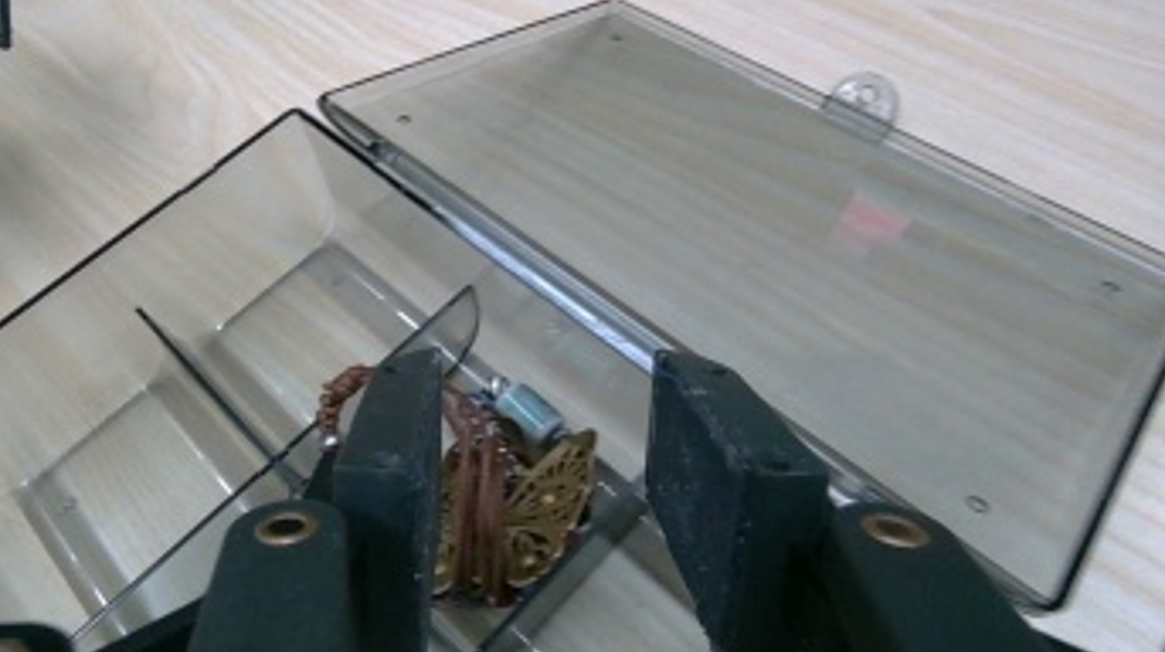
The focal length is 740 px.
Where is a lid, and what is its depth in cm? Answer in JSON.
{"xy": [942, 320], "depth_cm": 18.2}
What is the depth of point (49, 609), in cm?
17.4
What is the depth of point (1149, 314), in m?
0.176
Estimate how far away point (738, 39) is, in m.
0.241
